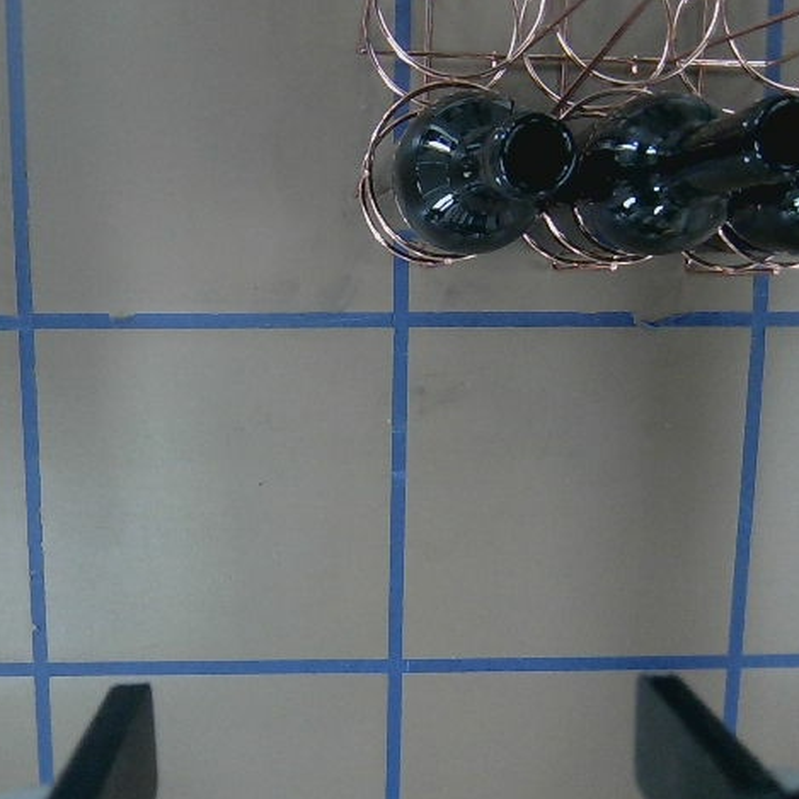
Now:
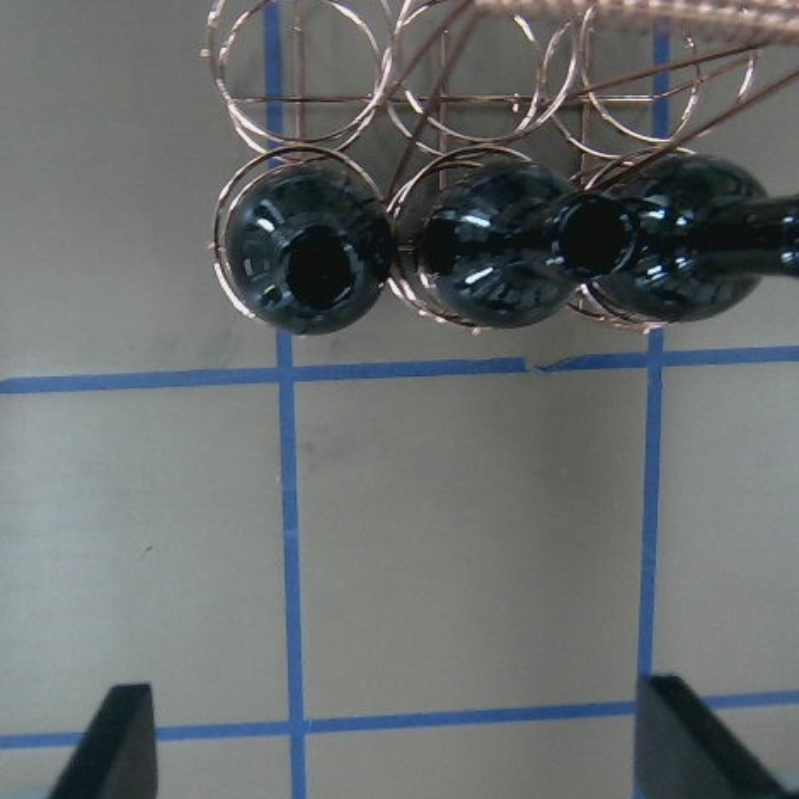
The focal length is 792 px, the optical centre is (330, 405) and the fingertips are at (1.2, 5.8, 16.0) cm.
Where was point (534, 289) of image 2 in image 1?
[685, 215]
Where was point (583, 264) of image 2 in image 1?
[780, 160]
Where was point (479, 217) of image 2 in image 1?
[638, 144]
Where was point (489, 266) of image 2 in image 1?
[654, 187]
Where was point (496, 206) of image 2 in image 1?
[657, 134]
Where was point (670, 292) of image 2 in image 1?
out of view
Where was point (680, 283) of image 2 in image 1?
out of view
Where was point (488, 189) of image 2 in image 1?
[643, 120]
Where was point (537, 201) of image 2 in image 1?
[698, 124]
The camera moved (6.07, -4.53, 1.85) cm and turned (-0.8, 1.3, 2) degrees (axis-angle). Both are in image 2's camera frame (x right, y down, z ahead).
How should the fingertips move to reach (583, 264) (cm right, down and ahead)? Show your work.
Same point in image 1: (780, 160)
Lens distortion: small
Corrected for the turn = (780, 160) rotated by (0.8, -1.3, -2) degrees = (750, 136)
Parallax in x = 750 - 583 = 167 px
Pixels from centre = 750 - 330 = 420 px
Depth = (focal length · move right - pixels from centre · move ahead) / parallax = (792 · 6.07 - 420 · 1.85) / 167 = (4807.44 - 777) / 167 = 4030.44 / 167 = 24.1 cm
Right of the camera = (x - centre x) · depth / focal length = (583 - 330) · 24.1 / 792 = 7.7 cm
Down from the camera = (y - centre y) · depth / focal length = (264 - 405) · 24.1 / 792 = -4.3 cm
From the fingertips = (right, down, depth) - fingertips = (7.7, -4.3, 24.1) - (1.2, 5.8, 16.0) = (6.5, -10.1, 8.1) cm
Between the fingers? no
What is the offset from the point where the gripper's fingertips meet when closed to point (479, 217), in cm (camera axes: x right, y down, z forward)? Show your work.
Same point in image 1: (638, 144)
Lens distortion: small
Corrected for the turn = (638, 144) rotated by (0.8, -1.3, -2) degrees = (609, 124)
Parallax in x = 609 - 479 = 130 px
Pixels from centre = 609 - 330 = 279 px
Depth = (focal length · move right - pixels from centre · move ahead) / parallax = (792 · 6.07 - 279 · 1.85) / 130 = (4807.44 - 516.15) / 130 = 4291.29 / 130 = 33.0 cm
Right of the camera = (x - centre x) · depth / focal length = (479 - 330) · 33.0 / 792 = 6.2 cm
Down from the camera = (y - centre y) · depth / focal length = (217 - 405) · 33.0 / 792 = -7.8 cm
From the fingertips = (right, down, depth) - fingertips = (6.2, -7.8, 33.0) - (1.2, 5.8, 16.0) = (5.0, -13.6, 17.0) cm
Between the fingers? no
